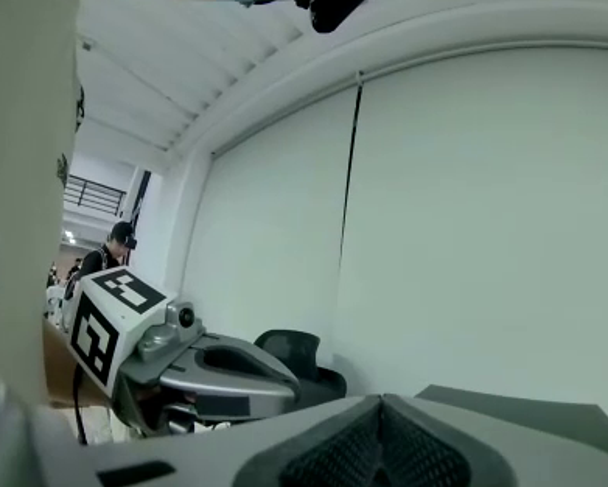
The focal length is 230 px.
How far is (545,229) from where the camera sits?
52.9 cm

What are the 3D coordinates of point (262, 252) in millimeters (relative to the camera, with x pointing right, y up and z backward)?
(-263, -56, -1527)

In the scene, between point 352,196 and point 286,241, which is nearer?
point 352,196

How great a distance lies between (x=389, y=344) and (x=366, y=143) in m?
1.01

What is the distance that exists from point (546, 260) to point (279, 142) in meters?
1.81

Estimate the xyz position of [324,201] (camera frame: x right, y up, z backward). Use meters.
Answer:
(0.103, 0.227, -1.287)

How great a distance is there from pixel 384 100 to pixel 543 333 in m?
1.40

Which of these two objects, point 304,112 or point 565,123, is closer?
point 565,123

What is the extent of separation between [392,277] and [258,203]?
3.774 feet

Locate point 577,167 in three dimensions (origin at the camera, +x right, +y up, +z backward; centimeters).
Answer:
(95.3, 34.7, -48.3)

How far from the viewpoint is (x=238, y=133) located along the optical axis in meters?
2.12

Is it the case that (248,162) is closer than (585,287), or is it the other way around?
(585,287)

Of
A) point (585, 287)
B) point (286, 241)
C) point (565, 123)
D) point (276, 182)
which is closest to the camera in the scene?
point (585, 287)

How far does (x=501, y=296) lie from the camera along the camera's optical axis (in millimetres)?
577

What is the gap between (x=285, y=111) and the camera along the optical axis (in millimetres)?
1793

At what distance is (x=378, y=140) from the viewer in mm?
1159

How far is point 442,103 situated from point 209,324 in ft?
6.84

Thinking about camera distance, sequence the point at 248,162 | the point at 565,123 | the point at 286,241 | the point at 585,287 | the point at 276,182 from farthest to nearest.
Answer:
the point at 248,162
the point at 276,182
the point at 286,241
the point at 565,123
the point at 585,287

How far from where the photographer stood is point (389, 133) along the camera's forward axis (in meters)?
1.13

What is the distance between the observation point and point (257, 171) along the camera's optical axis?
6.139ft

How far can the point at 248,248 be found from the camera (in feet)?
5.43

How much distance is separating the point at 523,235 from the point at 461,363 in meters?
0.51

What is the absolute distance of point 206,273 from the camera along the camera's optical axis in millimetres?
2008
